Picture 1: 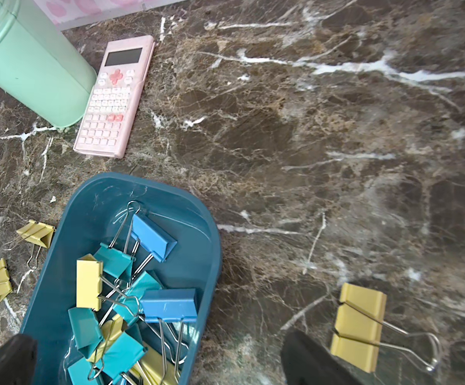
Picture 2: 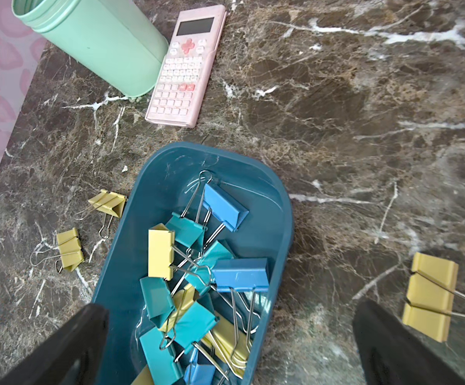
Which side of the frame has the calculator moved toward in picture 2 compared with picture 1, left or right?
Right
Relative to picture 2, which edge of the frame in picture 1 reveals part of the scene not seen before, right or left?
Right
